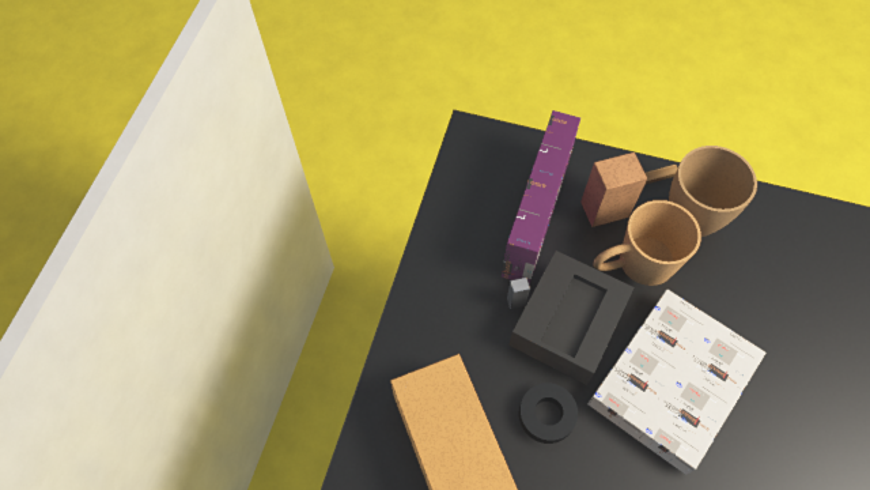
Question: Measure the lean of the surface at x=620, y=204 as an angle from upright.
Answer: 0 degrees.

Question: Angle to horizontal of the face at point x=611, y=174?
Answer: 0 degrees.

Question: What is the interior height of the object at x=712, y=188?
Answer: 9.0 cm.

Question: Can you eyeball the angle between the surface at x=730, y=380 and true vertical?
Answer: 90 degrees.

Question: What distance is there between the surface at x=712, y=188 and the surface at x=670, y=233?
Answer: 9.5 cm.

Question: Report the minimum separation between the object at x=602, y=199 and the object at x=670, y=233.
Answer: 2.2 cm.

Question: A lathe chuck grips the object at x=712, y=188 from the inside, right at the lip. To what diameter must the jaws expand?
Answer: 8.6 cm.

